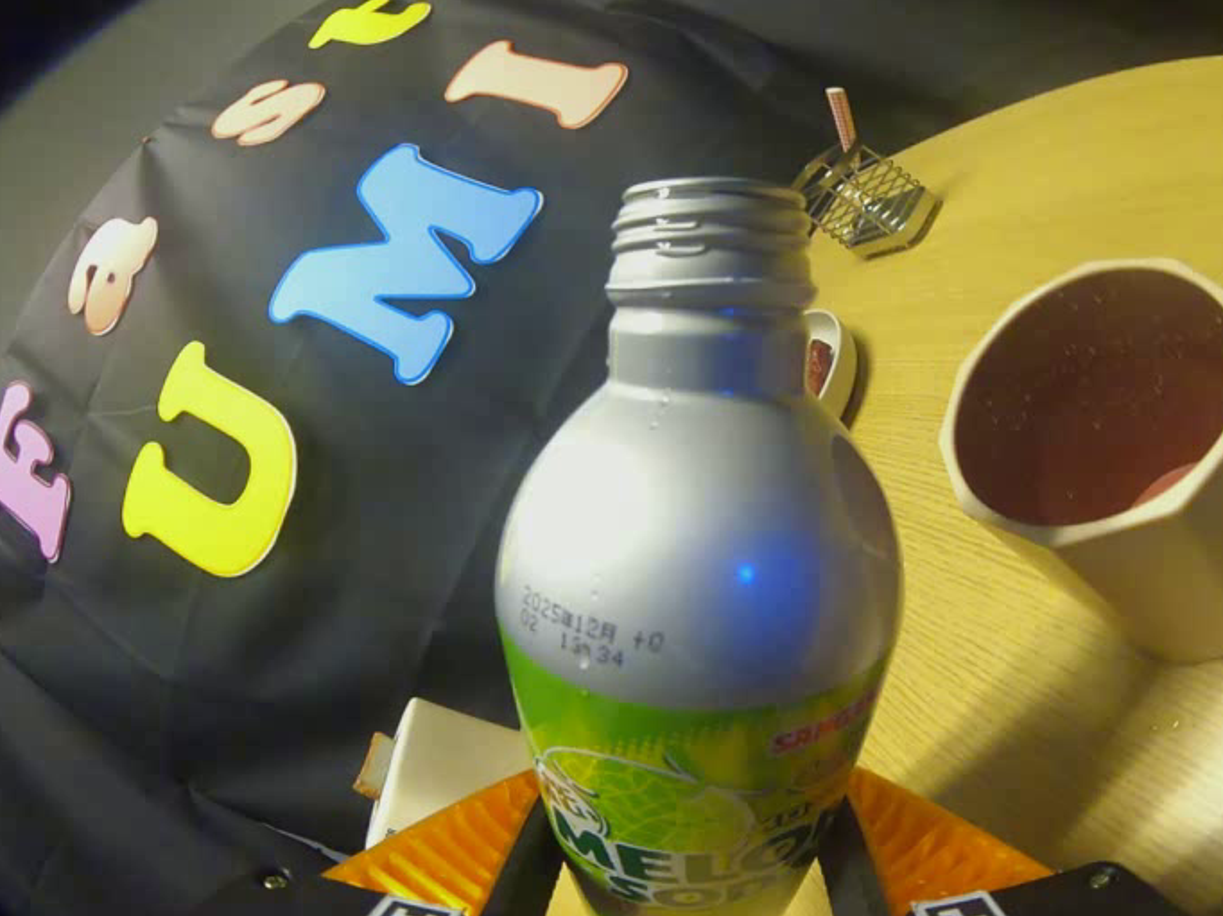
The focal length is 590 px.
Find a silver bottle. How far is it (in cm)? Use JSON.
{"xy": [694, 588], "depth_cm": 7.2}
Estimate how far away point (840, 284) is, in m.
0.555
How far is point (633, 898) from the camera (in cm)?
10.7
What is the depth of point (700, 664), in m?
0.072
